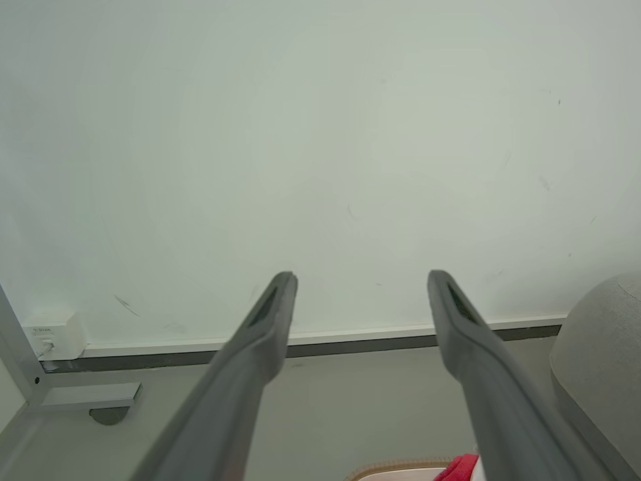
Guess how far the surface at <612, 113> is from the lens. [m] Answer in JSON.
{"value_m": 0.604}
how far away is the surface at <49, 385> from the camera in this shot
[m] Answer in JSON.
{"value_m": 0.632}
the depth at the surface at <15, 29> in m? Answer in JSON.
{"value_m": 0.519}
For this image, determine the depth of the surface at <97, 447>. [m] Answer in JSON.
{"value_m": 0.606}
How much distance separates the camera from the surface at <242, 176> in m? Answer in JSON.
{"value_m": 0.626}
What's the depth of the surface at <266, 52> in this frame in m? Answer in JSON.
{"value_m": 0.548}
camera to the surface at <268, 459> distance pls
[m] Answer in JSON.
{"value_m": 0.576}
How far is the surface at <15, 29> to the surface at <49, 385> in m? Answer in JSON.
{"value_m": 0.608}
